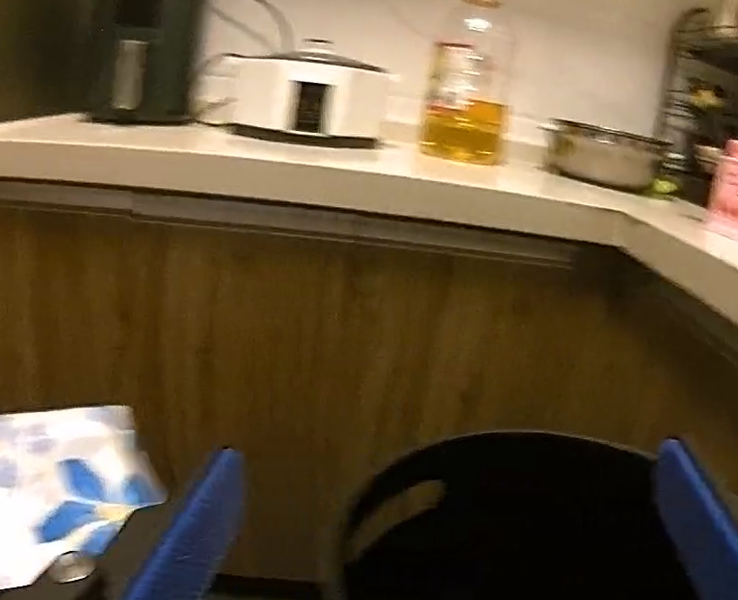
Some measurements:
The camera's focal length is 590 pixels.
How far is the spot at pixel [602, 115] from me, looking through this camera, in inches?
Measured from the camera, the spot at pixel [602, 115] is 48.4 inches away.
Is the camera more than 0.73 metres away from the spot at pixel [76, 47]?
yes
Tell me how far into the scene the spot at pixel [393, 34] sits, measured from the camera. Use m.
The estimated depth of the spot at pixel [393, 34] from the camera is 1.157 metres.
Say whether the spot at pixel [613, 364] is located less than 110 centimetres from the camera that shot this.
yes
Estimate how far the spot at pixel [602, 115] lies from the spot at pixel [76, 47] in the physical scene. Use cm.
The Euclidean distance from the spot at pixel [76, 47] to the spot at pixel [602, 115] measures 118.1 centimetres.
